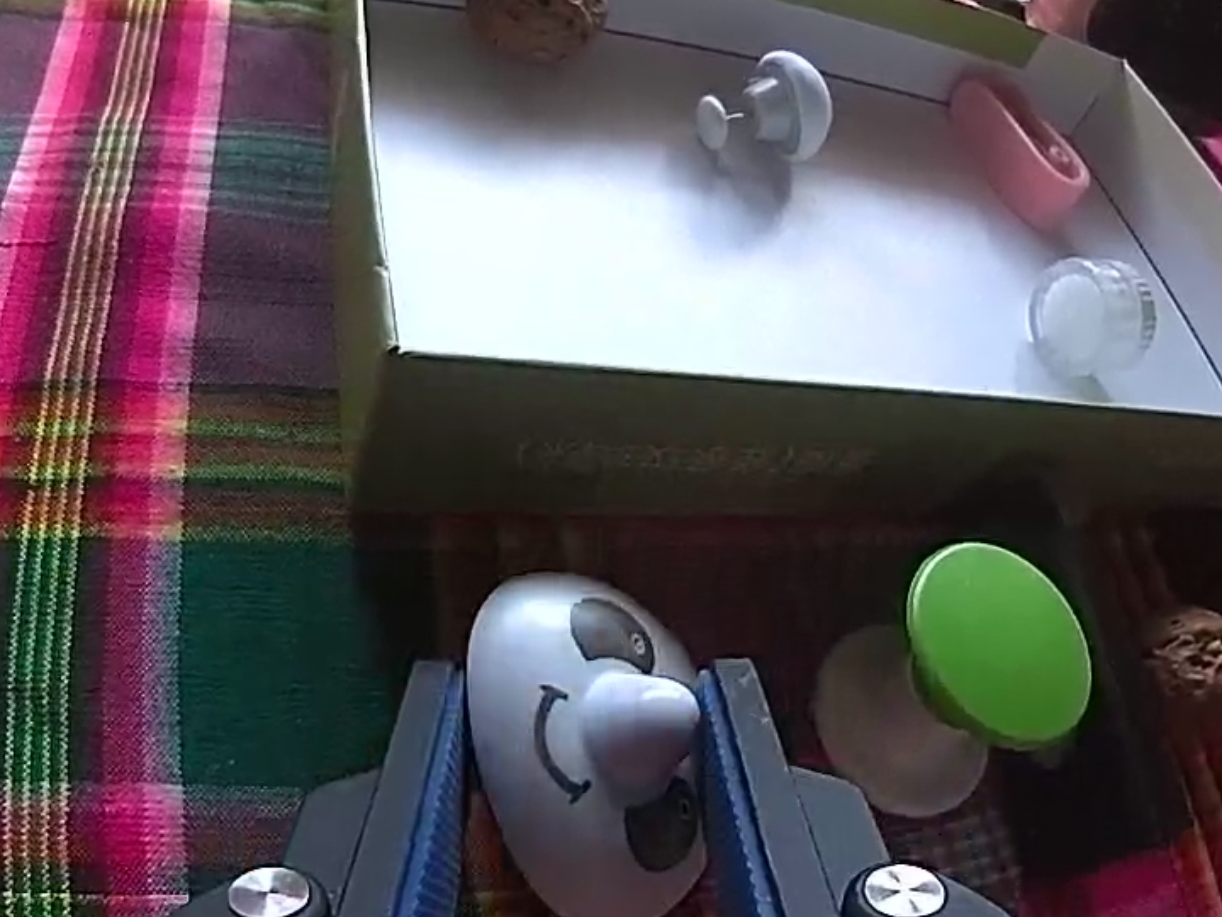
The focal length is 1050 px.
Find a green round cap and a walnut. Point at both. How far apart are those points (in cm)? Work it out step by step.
Green round cap: pixel (1000, 654), depth: about 13.6 cm
Walnut: pixel (538, 4), depth: about 21.3 cm
Difference across the image: about 14.0 cm
Depth difference = 21.3 - 13.6 = 7.7 cm
Total distance = sqrt(difference across the image^2 + depth difference^2) = sqrt(14.0^2 + 7.7^2) = 16.0 cm
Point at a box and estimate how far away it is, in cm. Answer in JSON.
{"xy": [576, 318], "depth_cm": 18.9}
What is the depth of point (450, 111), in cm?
21.4
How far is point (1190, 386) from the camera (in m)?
0.25
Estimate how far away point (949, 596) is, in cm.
14.0
